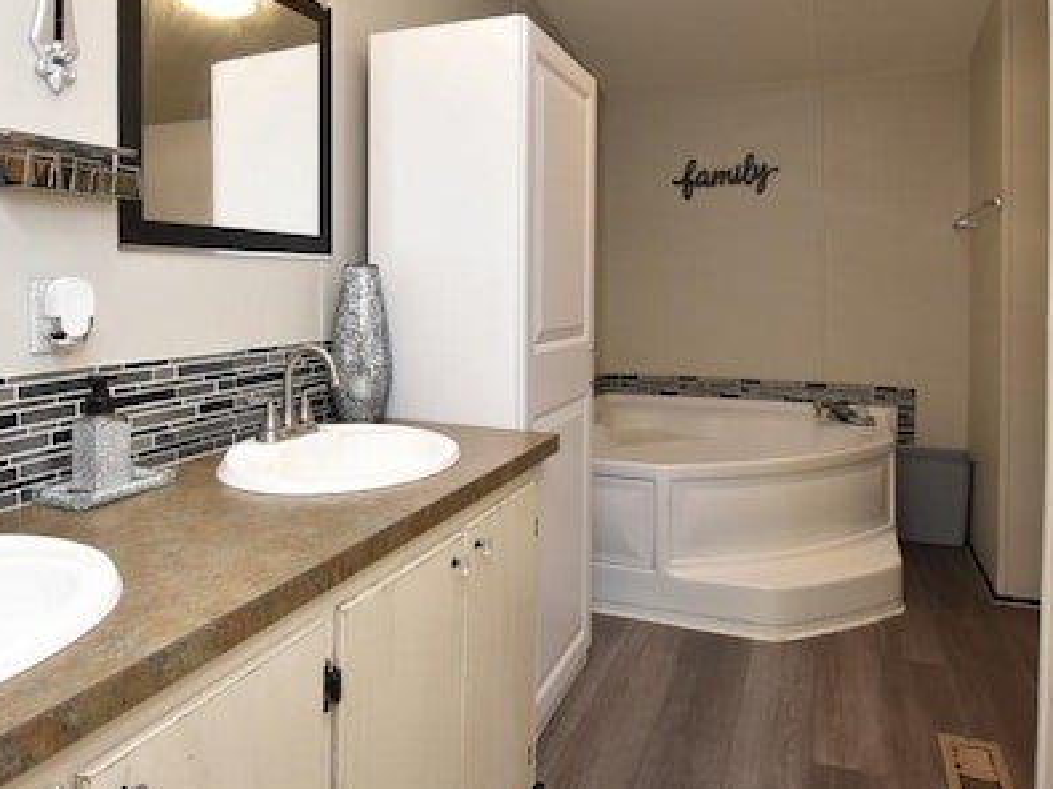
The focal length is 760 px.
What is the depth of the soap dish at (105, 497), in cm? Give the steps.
Edge pixels: (31, 501), (174, 475)
Actual span ≈ 22.1 cm
Apparent span = √((174 − 31)² + (501 − 475)²) = 145 px
Depth = focal length × actual span / apparent span = 760 × 22.1 / 145 = 115.8 cm
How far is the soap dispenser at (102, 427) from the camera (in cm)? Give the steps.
Edge pixels: (101, 375), (100, 492)
Actual span ≈ 17.9 cm
Apparent span = √((101 − 100)² + (492 − 375)²) = 117 px
Depth = focal length × actual span / apparent span = 760 × 17.9 / 117 = 116.3 cm
